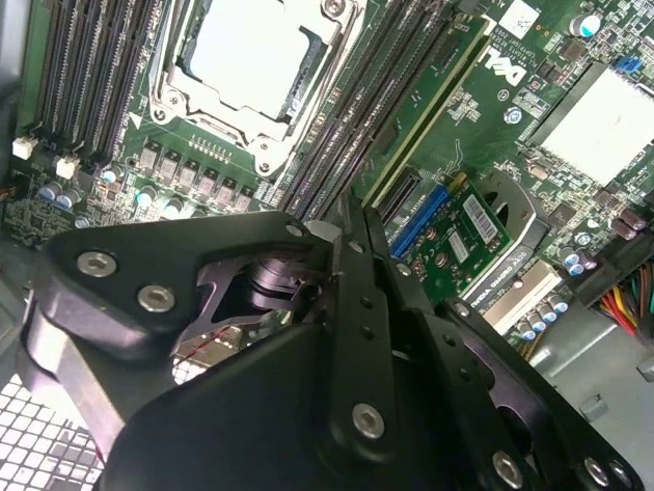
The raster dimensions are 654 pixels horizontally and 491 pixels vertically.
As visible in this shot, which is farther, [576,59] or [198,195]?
[198,195]

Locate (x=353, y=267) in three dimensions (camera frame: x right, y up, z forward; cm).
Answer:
(0.7, -0.6, 11.2)

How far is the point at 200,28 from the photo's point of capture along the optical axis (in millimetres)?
172

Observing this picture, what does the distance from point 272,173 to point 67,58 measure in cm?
10.5

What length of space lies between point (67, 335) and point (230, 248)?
0.124 ft

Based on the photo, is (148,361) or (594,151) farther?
(594,151)

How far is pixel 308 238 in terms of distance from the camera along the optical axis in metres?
0.121

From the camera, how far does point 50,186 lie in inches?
8.47

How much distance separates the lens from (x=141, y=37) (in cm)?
17.9

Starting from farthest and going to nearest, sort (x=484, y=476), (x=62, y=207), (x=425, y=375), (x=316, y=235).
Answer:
(x=62, y=207) → (x=316, y=235) → (x=425, y=375) → (x=484, y=476)

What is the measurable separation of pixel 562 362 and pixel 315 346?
22.8 cm

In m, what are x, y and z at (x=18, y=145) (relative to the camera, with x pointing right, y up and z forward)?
(-0.144, 0.047, 0.189)

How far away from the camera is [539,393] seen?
100 mm

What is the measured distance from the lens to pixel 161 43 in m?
0.179

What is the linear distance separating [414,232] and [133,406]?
0.178m

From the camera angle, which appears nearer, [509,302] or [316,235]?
[316,235]

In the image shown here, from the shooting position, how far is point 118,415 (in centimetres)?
6.2

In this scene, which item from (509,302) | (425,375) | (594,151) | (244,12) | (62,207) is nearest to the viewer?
(425,375)

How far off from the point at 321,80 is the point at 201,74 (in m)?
0.053

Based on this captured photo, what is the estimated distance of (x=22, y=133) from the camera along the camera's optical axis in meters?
0.192

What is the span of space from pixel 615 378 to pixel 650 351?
0.075 feet

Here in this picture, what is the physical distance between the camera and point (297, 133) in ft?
0.657

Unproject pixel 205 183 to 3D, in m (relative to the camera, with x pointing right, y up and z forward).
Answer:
(-0.063, 0.032, 0.213)
